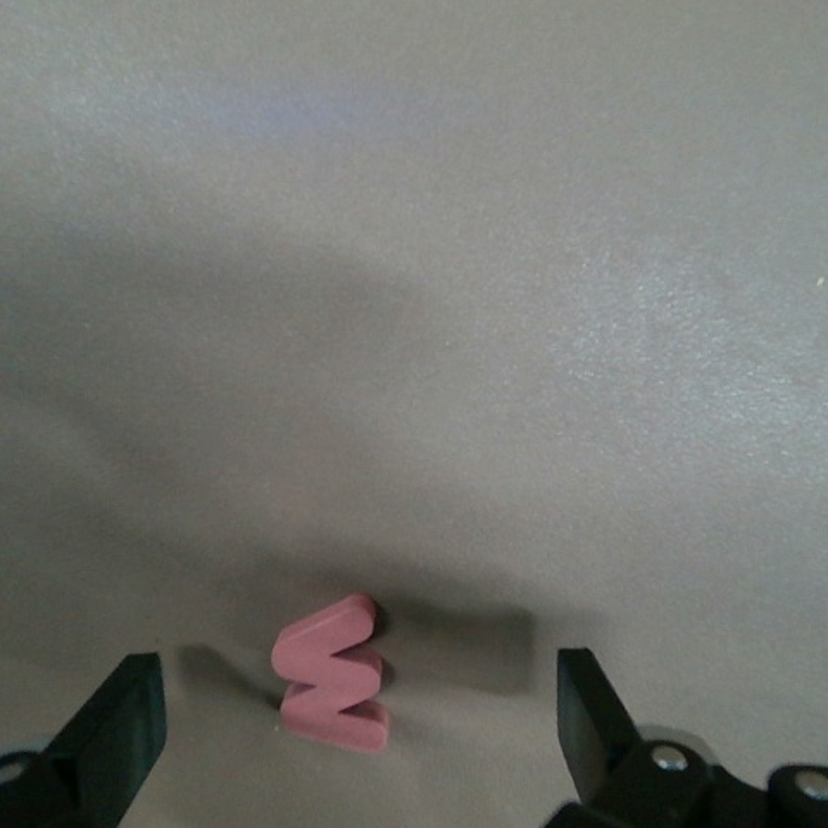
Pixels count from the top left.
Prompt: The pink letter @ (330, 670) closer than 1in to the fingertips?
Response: Yep

